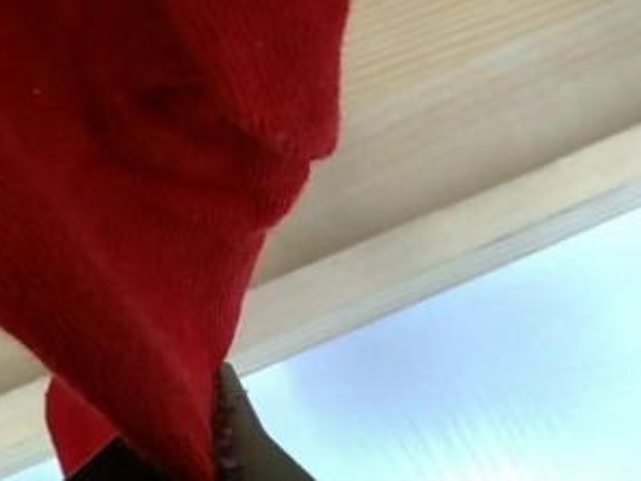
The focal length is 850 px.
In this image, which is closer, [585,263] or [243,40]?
[243,40]

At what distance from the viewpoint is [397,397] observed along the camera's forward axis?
0.986 feet

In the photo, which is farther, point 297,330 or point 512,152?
point 512,152

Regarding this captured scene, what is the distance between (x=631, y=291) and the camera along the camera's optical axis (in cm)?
32.0

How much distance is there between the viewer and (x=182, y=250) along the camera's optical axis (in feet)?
0.36

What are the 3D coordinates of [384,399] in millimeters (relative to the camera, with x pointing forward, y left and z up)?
(300, -21, -56)

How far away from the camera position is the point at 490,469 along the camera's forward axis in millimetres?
296

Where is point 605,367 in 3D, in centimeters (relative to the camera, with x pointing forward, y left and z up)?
(31.0, -9.8, -4.5)

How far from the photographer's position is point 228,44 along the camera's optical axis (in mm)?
96

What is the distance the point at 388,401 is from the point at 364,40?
141mm

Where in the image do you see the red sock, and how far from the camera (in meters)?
[31,81], 0.094 meters

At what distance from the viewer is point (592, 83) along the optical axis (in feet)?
1.12

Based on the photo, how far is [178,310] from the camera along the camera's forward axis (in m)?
0.11

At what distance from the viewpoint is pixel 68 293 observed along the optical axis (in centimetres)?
8.5

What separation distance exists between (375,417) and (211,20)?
22.2 cm

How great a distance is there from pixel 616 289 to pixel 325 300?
120 mm

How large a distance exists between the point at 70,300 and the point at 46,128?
0.074ft
